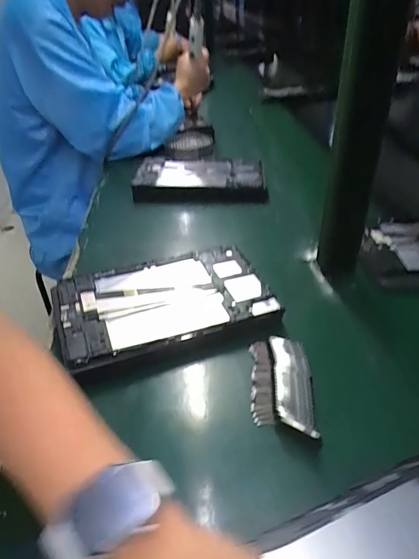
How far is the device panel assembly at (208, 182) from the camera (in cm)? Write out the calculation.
Edge pixels: (131, 181), (265, 181)
True size ≈ 27.2 cm
Apparent size = 265 − 131 = 134 px
Focal length ≈ 400 px
Distance from the camera = focal length × true size / apparent size = 400 × 27.2 / 134 = 81.2 cm
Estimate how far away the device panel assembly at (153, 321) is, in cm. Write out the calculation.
Edge pixels: (54, 344), (266, 286)
True size ≈ 27.0 cm
Apparent size = √((266 − 54)² + (344 − 286)²) = 220 px
Distance from the camera = focal length × true size / apparent size = 400 × 27.0 / 220 = 49.1 cm
